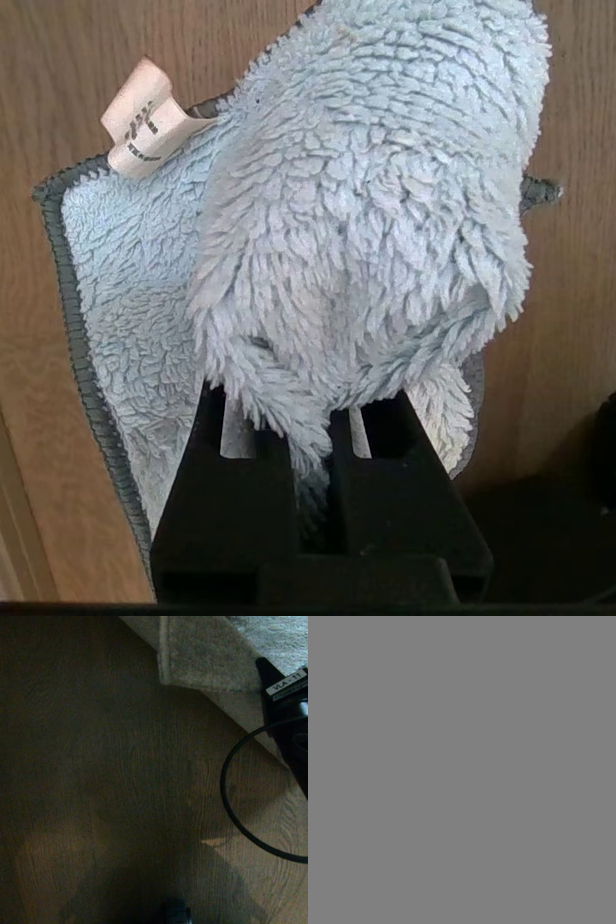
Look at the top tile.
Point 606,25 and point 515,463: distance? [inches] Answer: 15.1 inches
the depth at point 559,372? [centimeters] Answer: 53.6 centimeters
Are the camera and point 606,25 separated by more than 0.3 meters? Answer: Yes
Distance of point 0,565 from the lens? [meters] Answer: 0.525 meters
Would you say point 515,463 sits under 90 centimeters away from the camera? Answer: Yes
